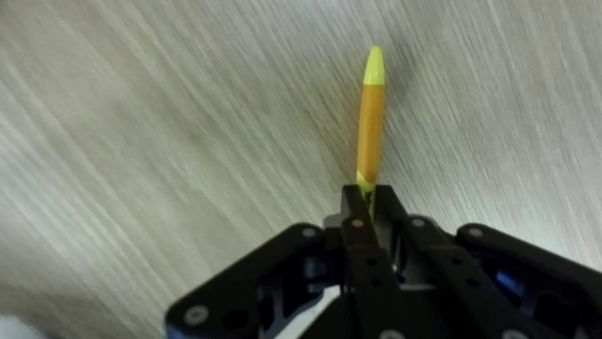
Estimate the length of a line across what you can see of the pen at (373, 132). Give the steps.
Real span ≈ 1.2 cm
Edge pixels: (357, 131), (383, 133)
Apparent span = √((383 - 357)² + (133 - 131)²) = 26 px
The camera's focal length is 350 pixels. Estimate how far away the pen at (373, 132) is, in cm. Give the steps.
Distance = focal length · real span / apparent span = 350 · 1.2 / 26 = 16.2 cm
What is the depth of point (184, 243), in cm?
18.7
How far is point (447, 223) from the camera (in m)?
0.190
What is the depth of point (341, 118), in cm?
16.7
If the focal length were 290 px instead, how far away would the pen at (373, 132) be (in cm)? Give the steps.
Distance = focal length · real span / apparent span = 290 · 1.2 / 26 = 13.4 cm
